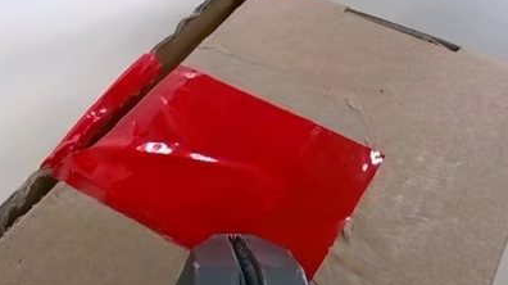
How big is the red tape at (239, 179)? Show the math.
Real size ~ 5.8 cm
Edge pixels: (115, 124), (343, 226)
Apparent size = sqrt((343 - 115)**2 + (226 - 124)**2) = 250 px
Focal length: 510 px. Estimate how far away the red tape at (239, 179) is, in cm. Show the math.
Distance = focal length * real size / apparent size = 510 * 5.8 / 250 = 11.8 cm
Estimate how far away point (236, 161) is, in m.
0.12
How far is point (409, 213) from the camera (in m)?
0.11
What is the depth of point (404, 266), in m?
0.11
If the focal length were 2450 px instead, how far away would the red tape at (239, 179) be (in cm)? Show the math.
Distance = focal length * real size / apparent size = 2450 * 5.8 / 250 = 56.8 cm
